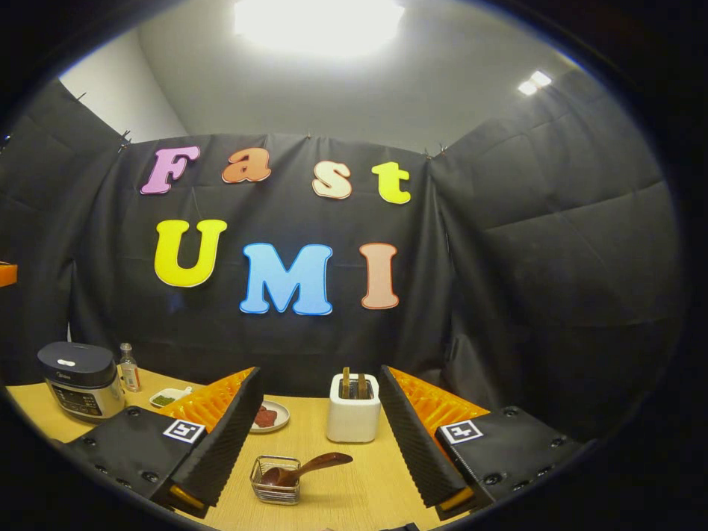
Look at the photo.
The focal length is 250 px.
| depth order the surface at (352, 252) vs the plate at pixel (281, 419) - farther | the surface at (352, 252) |
